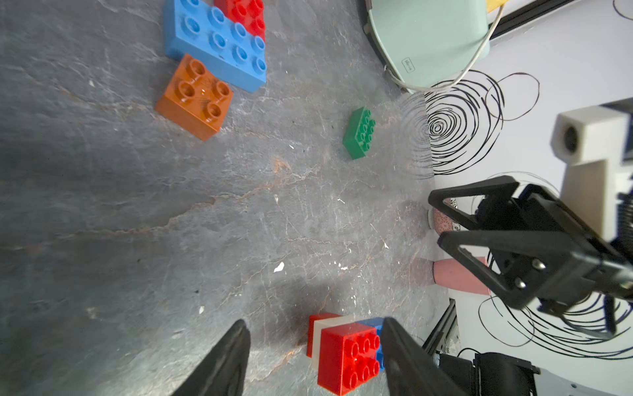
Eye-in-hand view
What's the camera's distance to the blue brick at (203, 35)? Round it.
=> About 14 centimetres
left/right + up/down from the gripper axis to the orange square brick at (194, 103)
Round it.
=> 7 centimetres left / 8 centimetres up
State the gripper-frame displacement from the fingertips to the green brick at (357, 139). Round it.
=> 6 centimetres right / 3 centimetres up / 22 centimetres forward
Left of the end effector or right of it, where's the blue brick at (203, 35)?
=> Left
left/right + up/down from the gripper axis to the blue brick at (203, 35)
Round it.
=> 7 centimetres left / 11 centimetres up
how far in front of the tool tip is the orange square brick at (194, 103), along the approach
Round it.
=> About 8 centimetres
